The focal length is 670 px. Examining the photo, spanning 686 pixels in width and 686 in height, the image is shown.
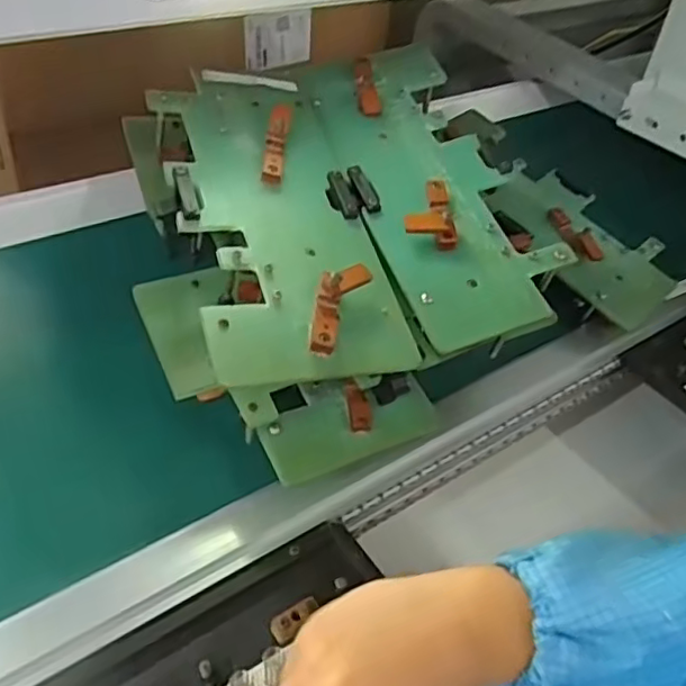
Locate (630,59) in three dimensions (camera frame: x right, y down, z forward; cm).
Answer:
(35.1, -34.7, 82.3)

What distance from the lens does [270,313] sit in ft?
1.366

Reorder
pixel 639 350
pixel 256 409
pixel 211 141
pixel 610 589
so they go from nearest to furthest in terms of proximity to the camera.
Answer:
1. pixel 610 589
2. pixel 256 409
3. pixel 211 141
4. pixel 639 350

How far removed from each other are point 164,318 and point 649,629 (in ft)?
1.120

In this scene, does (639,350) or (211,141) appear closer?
(211,141)

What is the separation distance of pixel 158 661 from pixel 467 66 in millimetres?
982

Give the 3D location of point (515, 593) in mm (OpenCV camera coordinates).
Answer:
(81, 118, 317)

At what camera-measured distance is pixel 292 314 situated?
0.420 metres

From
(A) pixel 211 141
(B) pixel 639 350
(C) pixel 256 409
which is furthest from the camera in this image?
(B) pixel 639 350

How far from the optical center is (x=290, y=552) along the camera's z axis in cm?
44.7

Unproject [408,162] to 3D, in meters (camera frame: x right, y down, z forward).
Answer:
(0.052, -0.142, 0.530)

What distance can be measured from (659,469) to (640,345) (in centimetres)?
15.0

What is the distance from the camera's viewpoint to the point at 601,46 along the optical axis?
0.858 m

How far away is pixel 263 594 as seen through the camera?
0.427 m

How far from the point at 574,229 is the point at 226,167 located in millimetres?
358

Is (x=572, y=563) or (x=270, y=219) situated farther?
(x=270, y=219)

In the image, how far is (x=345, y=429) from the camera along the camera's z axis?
1.583ft

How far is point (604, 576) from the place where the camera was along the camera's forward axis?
30.7 cm

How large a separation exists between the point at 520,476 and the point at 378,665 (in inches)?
18.55

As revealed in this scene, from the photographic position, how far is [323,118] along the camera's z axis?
0.550 m

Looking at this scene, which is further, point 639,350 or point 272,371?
point 639,350

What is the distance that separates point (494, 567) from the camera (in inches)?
12.96

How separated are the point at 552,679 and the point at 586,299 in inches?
16.18
